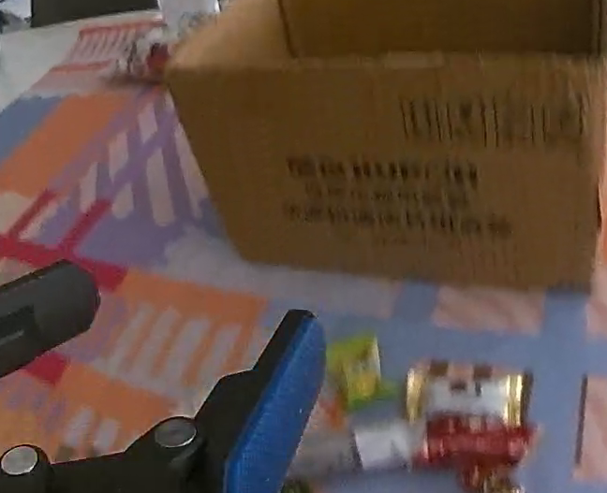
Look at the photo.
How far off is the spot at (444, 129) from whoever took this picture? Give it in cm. 24.7
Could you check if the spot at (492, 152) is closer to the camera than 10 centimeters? No.
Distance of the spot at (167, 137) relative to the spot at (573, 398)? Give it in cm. 43.5
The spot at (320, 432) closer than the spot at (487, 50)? Yes.
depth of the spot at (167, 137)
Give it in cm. 55.1
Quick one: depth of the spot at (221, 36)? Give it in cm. 33.9
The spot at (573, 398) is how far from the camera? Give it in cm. 25.6
